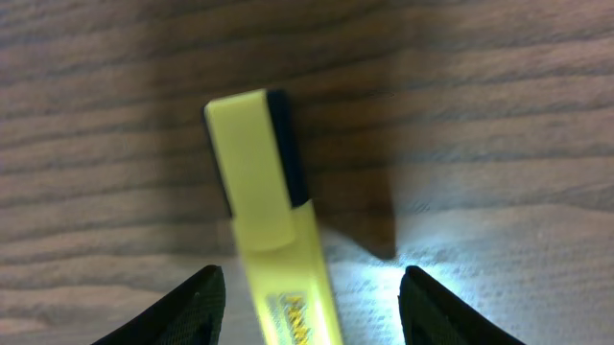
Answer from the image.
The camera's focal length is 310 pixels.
[request] how much do we translate the arm in the plane normal to the approach direction to target the yellow marker barrel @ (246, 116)
Reply in plain English.
[reply] 0.015 m left and 0.050 m up to line up with the yellow marker barrel.
[request] How much more must the gripper move forward for its fingers to be level with the yellow marker barrel? Tell me briefly.
[reply] 0.007 m forward.
